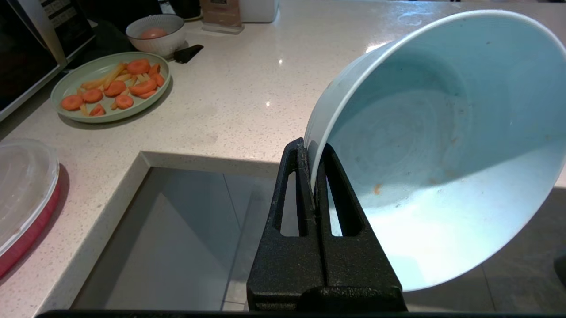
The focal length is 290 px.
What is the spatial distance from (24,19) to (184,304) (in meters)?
0.613

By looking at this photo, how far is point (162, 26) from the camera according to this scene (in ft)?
1.952

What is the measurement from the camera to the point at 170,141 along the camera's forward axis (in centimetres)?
43.4

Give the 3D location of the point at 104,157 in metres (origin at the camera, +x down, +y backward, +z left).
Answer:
(-0.005, -0.414, 0.258)

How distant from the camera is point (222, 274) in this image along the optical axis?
0.916 metres

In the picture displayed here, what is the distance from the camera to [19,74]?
17.89 inches

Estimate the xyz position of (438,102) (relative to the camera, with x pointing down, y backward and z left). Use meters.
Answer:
(-0.040, -0.191, -0.104)

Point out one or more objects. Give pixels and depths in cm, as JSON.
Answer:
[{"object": "dish", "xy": [442, 141], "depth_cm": 20.4}]

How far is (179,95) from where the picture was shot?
0.510m

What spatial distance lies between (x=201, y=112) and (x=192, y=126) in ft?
0.118

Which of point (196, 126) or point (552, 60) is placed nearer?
point (552, 60)

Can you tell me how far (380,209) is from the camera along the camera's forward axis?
0.215 m

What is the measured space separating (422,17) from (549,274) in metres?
1.076

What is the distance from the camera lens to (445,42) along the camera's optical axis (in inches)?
5.87

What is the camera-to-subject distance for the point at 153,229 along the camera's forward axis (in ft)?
1.650

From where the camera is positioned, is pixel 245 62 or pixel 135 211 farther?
pixel 245 62

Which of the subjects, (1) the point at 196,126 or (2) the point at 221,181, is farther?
(2) the point at 221,181

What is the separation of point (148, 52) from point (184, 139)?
244mm
